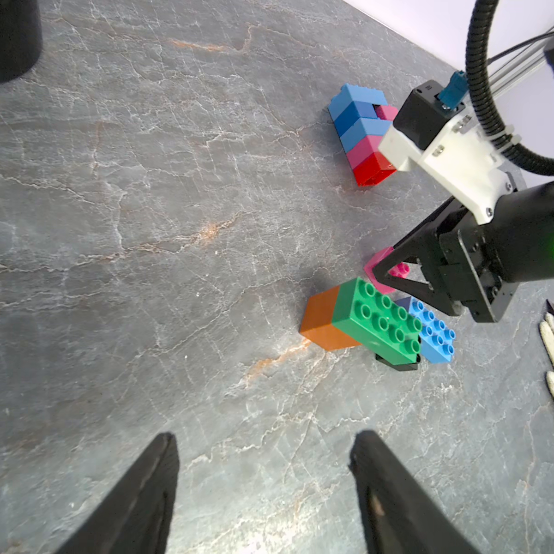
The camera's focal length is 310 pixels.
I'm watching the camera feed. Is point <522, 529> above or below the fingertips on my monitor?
below
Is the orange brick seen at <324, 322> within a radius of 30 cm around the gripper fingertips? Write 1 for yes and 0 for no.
1
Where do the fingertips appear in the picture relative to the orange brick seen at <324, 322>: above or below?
below
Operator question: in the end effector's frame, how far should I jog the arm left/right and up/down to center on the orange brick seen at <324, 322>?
4.7 cm to the right, 4.3 cm down
